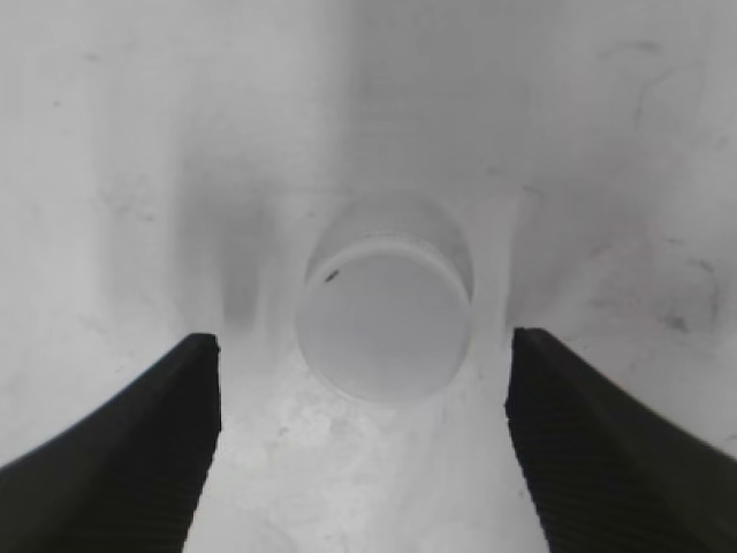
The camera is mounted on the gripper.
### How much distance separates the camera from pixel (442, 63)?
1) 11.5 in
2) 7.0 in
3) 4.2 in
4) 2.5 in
3

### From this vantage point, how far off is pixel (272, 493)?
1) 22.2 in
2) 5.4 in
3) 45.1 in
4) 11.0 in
2

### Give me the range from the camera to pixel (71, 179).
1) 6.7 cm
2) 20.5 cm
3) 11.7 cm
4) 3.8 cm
3

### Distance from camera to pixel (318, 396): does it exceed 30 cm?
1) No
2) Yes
1

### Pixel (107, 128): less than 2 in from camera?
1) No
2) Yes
1

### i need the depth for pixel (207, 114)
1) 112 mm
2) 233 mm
1

